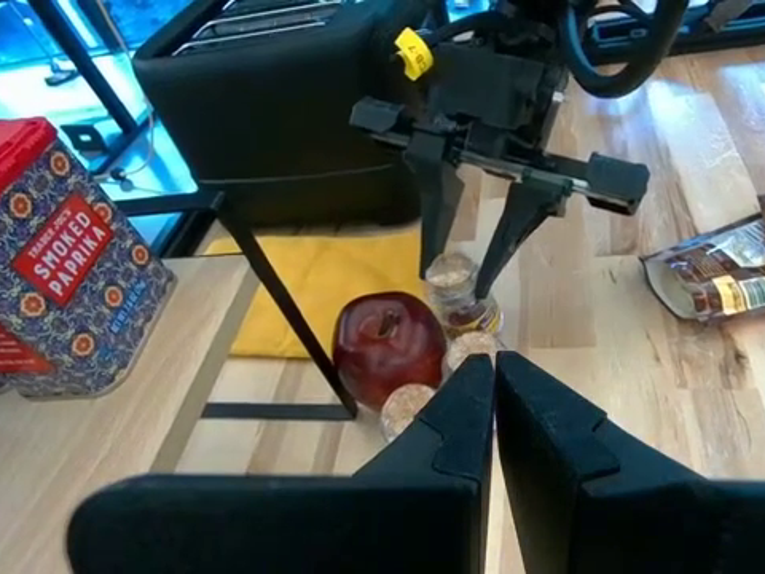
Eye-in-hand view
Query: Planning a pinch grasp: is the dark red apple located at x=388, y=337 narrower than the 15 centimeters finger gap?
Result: yes
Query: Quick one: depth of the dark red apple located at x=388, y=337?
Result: approximately 28.3 centimeters
